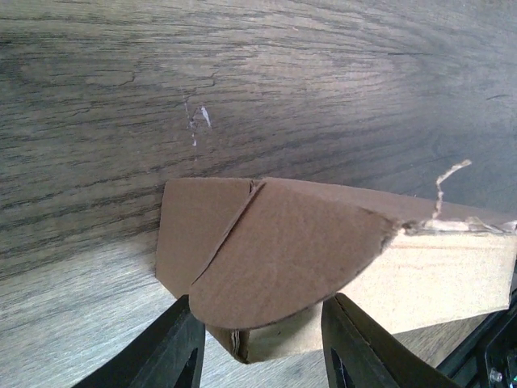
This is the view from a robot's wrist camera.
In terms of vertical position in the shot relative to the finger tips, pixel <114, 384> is further down.
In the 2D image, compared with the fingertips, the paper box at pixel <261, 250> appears higher.
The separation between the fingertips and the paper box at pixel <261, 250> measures 3.2 centimetres.
